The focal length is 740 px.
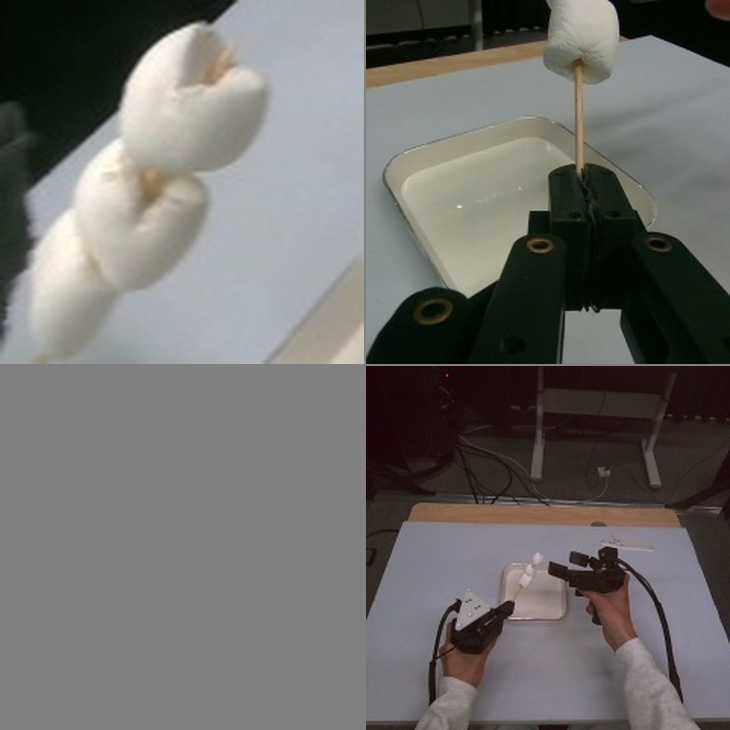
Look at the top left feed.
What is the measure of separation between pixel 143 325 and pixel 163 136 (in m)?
0.239

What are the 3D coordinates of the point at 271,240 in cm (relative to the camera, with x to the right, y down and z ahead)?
(4.2, 2.7, 34.5)

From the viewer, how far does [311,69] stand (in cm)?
43.1

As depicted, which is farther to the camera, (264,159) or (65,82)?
(65,82)

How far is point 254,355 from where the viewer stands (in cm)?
30.3

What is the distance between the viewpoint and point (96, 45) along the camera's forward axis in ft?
3.847

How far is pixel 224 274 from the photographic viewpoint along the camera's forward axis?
0.348m

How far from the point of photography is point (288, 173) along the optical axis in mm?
374

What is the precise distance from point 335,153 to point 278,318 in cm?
9.6

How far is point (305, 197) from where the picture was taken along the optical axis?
35.3 centimetres

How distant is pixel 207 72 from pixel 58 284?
52 millimetres

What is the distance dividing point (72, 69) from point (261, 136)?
799 millimetres

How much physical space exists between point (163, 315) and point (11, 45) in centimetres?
84.7

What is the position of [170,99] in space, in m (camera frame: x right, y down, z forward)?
(-0.002, -0.014, 0.126)

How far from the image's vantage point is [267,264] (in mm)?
335

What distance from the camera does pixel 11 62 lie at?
1.124m

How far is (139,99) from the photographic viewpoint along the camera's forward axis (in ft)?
0.428

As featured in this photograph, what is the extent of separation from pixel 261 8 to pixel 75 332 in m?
0.419

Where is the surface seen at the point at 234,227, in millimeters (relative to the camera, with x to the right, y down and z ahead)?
(27, 22, 368)
